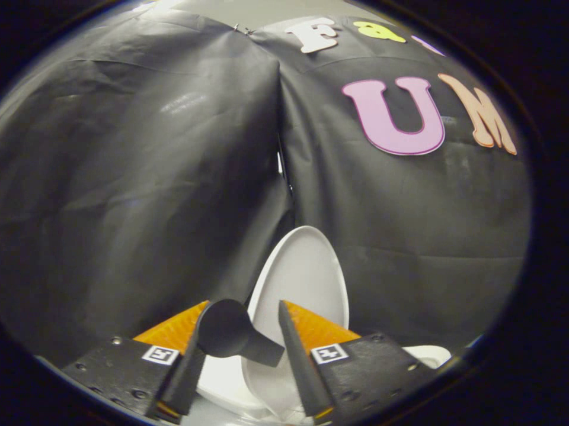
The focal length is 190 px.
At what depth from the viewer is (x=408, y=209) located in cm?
42.3

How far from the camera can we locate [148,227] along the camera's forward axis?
24.7cm

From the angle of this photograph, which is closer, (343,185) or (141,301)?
(141,301)

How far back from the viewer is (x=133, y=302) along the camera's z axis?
0.198m

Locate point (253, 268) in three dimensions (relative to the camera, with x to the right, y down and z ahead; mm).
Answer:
(-63, 139, 393)

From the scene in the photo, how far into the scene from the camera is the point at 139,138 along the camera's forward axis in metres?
0.260

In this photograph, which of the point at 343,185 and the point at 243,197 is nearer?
the point at 243,197

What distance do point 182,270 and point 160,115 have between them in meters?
0.368

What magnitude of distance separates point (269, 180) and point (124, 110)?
0.418 meters

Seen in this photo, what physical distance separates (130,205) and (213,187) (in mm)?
161

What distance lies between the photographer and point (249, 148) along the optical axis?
42.5 centimetres

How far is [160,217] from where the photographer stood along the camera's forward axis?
10.33 inches

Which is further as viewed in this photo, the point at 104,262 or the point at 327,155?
the point at 327,155

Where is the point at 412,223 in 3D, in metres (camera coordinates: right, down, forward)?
(0.342, 0.029, 0.417)

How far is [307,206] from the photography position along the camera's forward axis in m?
0.528

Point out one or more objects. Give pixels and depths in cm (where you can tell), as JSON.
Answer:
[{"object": "black cloth wall", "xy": [135, 177], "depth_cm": 24.7}, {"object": "black knob-like handle", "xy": [224, 334]}, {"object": "white toilet lid", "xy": [301, 271]}]

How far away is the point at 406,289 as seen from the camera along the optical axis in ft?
1.360

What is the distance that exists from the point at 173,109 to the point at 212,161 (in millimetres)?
179
